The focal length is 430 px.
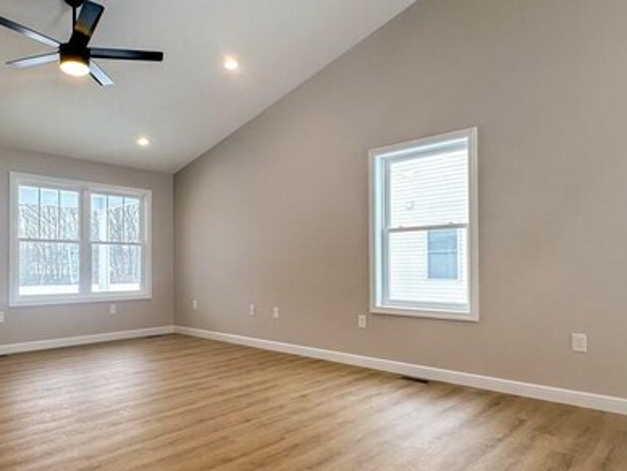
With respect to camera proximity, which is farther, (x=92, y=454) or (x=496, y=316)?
(x=496, y=316)

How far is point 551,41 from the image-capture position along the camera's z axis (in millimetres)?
3917

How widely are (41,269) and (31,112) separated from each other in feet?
6.64

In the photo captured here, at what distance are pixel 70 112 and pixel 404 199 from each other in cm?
379

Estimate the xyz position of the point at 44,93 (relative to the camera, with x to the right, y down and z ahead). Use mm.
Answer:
(-2809, -1480, 4138)

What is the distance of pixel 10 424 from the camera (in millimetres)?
2550

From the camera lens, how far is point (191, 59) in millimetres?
4290

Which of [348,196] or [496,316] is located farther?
[348,196]

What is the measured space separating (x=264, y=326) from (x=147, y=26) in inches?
142

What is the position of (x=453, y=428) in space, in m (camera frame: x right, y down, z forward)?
(0.89, 1.29, 3.00)

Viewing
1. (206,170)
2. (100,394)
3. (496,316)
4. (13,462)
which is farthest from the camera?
(206,170)

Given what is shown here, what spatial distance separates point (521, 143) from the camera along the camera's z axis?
13.1ft

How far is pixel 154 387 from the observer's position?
3575 millimetres

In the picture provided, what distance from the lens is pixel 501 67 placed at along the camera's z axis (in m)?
4.11

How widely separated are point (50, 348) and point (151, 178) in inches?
115

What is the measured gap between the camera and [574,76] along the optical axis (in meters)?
3.82

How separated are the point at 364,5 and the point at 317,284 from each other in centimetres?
283

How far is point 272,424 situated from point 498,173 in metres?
2.82

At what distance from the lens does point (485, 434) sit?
9.59 feet

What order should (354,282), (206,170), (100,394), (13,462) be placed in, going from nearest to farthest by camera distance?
(13,462) < (100,394) < (354,282) < (206,170)

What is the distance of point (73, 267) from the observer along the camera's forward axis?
5474 mm

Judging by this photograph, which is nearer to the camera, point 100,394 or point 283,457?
point 283,457

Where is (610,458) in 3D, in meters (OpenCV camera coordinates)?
(1.62, 1.27, 2.68)
